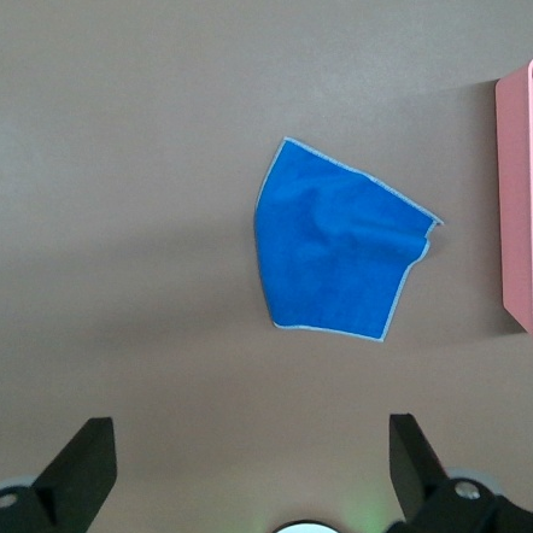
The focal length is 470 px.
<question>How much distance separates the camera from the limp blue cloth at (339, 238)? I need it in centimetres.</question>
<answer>Along the camera's viewing axis, the limp blue cloth at (339, 238) is 59.2 centimetres out.</answer>
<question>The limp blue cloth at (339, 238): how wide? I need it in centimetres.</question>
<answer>Edge to edge, the limp blue cloth at (339, 238) spans 21.5 centimetres.</answer>
